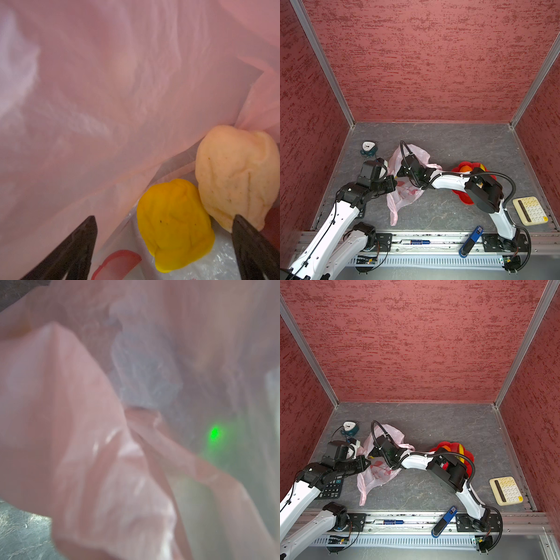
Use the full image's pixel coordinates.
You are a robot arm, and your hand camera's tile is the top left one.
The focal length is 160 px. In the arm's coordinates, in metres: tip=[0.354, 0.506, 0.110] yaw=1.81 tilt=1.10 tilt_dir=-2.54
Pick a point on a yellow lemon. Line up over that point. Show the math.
Yellow lemon: at (173, 225)
Spot straight below the gripper: (202, 227)
Gap right in the image ≈ -0.021 m
Gap up in the image ≈ 0.002 m
Image right, in the arm's axes = (cos(yaw), sin(yaw)) = (cos(1.81), sin(1.81)) = (-0.237, 0.972)
Image up, in the arm's axes = (-sin(yaw), cos(yaw)) = (-0.972, -0.237)
Move = gap right × image right + gap up × image up = -0.021 × (-0.237, 0.972) + 0.002 × (-0.972, -0.237) = (0.003, -0.021) m
Goal = tip + move = (0.354, 0.506) + (0.003, -0.021) = (0.357, 0.485) m
Distance to move = √(0.003² + (-0.021)²) = 0.021 m
Lined up before moving (within 0.02 m)? 0.021 ≥ 0.02, so no
